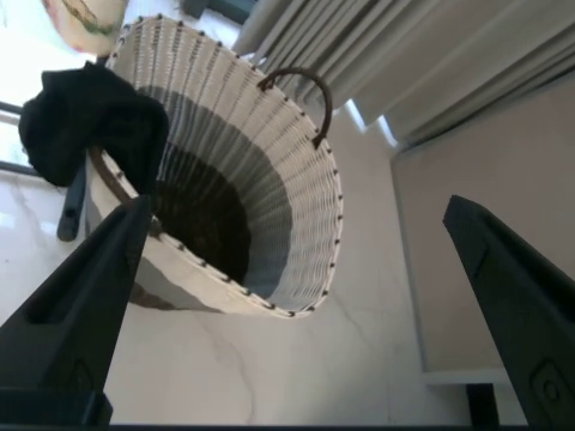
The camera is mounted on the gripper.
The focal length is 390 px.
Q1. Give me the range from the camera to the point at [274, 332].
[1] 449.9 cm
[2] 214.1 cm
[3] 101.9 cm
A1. 3

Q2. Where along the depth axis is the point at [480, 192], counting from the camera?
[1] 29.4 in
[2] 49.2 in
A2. 2

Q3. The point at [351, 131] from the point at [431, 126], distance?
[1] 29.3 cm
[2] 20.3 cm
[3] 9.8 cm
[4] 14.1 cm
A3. 1

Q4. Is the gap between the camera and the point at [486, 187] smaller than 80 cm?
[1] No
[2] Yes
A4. 1

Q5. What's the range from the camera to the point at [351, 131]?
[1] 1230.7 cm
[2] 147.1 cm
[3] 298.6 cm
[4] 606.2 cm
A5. 2

